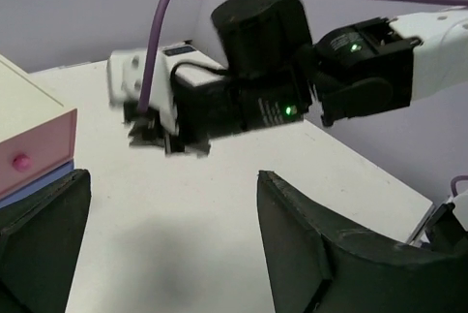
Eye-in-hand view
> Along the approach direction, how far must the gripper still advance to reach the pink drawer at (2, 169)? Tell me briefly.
Roughly 13.9 centimeters ahead of the tips.
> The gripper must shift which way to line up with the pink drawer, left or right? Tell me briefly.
left
